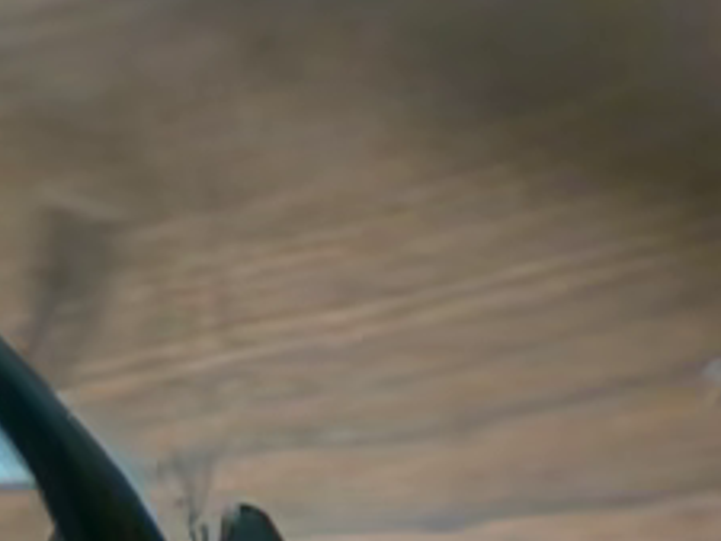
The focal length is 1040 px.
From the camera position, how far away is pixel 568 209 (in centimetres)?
32.0

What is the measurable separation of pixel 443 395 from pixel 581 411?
3.7cm

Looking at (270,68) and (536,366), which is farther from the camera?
(270,68)

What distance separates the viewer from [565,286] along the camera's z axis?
31.5 centimetres

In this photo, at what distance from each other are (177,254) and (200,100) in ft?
0.169

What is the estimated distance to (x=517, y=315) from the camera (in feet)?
1.033

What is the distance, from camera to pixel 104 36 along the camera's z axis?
342 mm

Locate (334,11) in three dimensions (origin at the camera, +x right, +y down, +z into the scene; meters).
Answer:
(-0.009, -0.084, 0.338)

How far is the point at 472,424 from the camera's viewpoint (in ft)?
1.015

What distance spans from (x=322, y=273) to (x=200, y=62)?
3.22 inches

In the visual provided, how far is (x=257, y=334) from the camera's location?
31.8 cm

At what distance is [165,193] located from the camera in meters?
0.329

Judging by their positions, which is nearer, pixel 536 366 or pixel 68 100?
pixel 536 366

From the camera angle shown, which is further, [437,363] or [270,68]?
[270,68]

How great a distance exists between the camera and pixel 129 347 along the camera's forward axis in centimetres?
32.0

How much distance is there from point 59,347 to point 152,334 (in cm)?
3.1

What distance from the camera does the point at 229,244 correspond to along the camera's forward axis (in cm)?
32.5

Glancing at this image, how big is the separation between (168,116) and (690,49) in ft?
0.517

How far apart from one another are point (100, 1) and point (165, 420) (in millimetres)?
145

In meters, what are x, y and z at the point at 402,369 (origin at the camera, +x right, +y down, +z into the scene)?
(0.011, 0.029, 0.314)

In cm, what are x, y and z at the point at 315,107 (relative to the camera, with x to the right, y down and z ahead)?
(-1.5, -5.2, 33.2)
